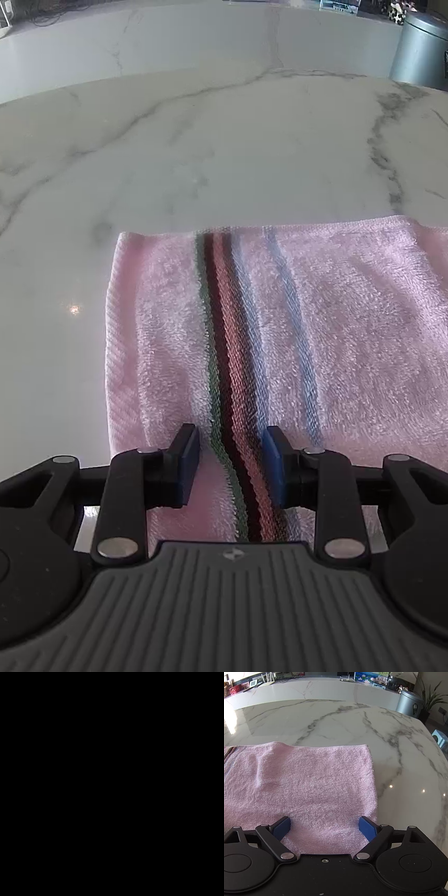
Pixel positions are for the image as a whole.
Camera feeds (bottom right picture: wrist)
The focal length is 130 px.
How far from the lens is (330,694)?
116.9 centimetres

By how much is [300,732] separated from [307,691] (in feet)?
4.190

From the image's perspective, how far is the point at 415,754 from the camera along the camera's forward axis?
268 mm

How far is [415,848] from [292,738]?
279 millimetres

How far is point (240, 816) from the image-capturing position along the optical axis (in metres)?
0.130

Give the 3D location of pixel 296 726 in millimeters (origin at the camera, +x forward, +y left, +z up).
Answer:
(284, 93, 142)

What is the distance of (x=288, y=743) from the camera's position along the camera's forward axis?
0.246 m

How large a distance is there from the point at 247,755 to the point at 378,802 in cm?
24.2

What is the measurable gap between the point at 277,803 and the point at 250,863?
0.118m

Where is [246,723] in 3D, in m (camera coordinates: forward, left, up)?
(0.303, 0.281, 0.199)

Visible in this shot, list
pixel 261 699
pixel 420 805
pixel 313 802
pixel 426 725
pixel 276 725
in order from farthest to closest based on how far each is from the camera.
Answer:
pixel 426 725
pixel 261 699
pixel 276 725
pixel 420 805
pixel 313 802

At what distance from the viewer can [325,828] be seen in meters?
0.143

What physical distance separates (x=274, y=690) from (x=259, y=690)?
0.663 ft

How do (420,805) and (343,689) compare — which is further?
(343,689)

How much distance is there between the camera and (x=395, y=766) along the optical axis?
23.5 centimetres

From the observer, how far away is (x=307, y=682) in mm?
1047

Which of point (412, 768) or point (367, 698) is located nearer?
point (412, 768)

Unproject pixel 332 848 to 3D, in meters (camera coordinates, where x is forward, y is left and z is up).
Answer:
(0.126, 0.003, -0.069)

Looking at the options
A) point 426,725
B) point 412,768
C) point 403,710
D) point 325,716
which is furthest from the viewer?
point 426,725

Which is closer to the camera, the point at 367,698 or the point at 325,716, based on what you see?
the point at 325,716

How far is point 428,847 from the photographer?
0.054 metres

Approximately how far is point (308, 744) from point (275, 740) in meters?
0.081

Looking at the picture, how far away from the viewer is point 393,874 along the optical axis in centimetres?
4.1
